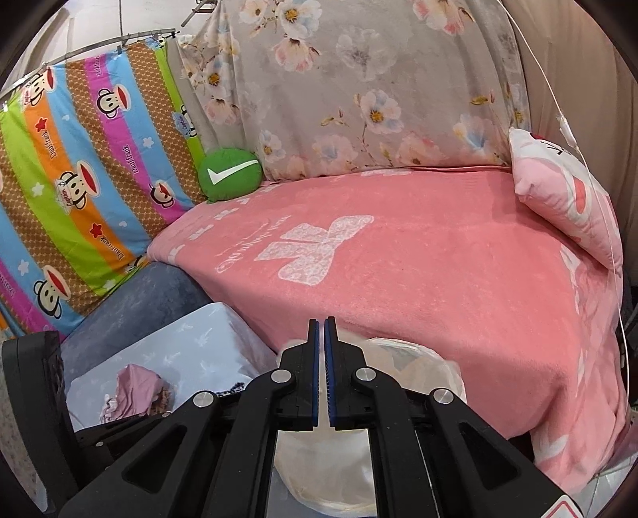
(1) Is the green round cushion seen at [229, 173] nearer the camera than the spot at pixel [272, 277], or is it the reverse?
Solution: It's the spot at pixel [272, 277].
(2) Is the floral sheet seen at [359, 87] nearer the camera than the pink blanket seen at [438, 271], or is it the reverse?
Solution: It's the pink blanket.
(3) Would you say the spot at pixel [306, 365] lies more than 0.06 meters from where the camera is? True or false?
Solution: True
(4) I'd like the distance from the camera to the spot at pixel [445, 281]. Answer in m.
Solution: Close to 0.367 meters.
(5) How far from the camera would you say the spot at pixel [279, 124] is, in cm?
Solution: It's about 96.9 centimeters away.
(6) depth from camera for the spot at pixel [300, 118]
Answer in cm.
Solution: It's 90.5 centimeters away.
